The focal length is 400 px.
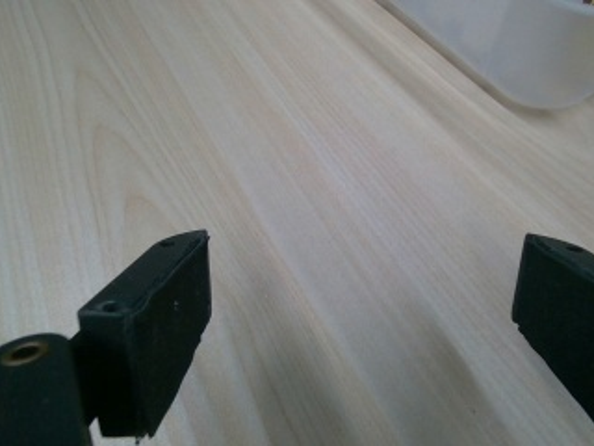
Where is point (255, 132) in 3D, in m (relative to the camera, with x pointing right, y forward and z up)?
(-0.017, 0.169, 0.037)

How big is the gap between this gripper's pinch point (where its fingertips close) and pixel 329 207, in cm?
3.8

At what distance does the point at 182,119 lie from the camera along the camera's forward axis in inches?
6.93

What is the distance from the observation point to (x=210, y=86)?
18.6 cm

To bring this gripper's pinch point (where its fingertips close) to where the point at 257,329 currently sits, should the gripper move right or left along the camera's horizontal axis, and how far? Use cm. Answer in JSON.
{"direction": "left", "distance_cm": 2.8}

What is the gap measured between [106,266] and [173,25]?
0.14m

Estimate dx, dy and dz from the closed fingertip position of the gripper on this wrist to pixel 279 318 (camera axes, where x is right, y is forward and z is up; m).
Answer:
(-0.021, 0.016, -0.023)

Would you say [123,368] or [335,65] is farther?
[335,65]

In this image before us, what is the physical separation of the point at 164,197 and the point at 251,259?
0.04 meters

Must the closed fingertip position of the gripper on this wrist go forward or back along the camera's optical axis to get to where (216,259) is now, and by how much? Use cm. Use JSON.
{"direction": "forward", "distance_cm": 2.8}

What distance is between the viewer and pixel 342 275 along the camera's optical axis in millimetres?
133

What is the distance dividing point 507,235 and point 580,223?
0.090 feet

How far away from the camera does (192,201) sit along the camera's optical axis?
0.15 metres

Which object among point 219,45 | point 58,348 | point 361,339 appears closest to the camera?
point 58,348

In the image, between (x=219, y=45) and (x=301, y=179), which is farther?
(x=219, y=45)

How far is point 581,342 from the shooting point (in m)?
0.07

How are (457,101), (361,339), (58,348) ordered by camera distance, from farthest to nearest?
(457,101)
(361,339)
(58,348)

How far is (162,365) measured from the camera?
0.07 metres

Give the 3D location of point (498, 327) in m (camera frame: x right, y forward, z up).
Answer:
(0.062, 0.120, -0.032)

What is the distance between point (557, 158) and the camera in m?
0.15

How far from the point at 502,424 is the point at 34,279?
0.15m

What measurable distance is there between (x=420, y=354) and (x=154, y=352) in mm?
79

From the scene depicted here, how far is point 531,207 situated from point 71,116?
193mm

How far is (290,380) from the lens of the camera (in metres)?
0.12

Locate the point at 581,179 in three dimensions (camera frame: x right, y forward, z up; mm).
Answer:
(109, 147, 17)

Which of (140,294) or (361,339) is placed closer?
(140,294)

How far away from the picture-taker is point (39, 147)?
0.568 feet
